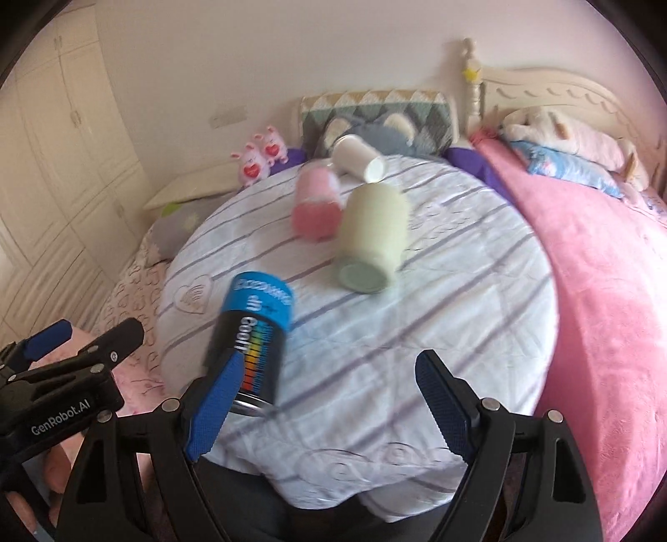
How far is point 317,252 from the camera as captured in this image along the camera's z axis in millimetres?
314

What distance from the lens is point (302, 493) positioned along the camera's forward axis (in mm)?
183

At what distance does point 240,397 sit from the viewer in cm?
15.5

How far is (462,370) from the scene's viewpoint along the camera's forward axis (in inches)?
7.19

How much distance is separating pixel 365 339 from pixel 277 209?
0.894ft

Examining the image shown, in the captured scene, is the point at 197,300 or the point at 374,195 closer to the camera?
the point at 374,195

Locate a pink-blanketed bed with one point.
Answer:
(605, 270)

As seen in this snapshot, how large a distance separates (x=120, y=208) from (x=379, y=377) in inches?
82.00

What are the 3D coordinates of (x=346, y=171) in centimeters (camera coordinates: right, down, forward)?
(3.5, -21.7, 45.6)

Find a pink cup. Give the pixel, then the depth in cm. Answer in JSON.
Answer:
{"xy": [317, 204], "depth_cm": 29.3}

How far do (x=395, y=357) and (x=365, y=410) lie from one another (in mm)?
52

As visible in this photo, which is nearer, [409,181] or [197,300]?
[197,300]

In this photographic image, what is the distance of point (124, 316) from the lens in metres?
0.93

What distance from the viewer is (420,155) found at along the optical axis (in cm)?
85.4

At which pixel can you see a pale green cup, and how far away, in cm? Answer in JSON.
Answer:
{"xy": [371, 240], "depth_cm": 22.8}

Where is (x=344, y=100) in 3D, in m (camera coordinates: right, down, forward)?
(0.071, -0.819, 0.918)

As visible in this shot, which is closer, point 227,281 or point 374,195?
point 374,195

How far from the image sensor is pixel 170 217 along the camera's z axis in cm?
111.8

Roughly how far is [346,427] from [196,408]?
0.450ft

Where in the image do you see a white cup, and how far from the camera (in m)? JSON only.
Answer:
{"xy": [359, 156], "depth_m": 0.392}

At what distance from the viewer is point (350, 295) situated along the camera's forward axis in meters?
0.26
